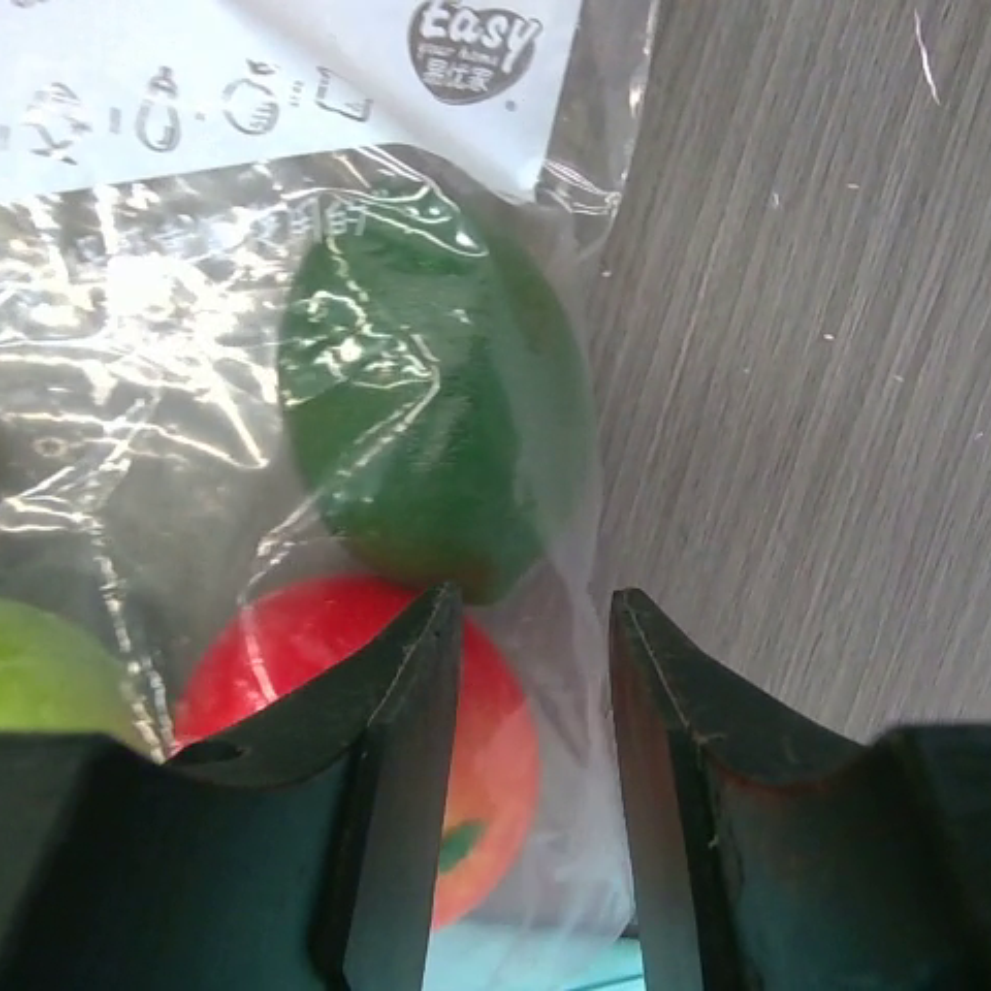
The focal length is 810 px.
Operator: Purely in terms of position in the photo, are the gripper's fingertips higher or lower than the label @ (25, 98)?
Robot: The gripper's fingertips are lower in the photo.
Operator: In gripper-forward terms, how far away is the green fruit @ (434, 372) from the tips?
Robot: Around 3.4 centimetres to go.
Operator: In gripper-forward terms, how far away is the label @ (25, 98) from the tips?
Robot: Around 6.1 centimetres to go.
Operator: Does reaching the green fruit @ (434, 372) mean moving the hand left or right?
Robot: Looks like left.
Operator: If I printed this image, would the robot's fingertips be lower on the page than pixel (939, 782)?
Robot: No.
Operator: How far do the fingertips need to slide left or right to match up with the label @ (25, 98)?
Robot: 8.7 centimetres left, roughly.
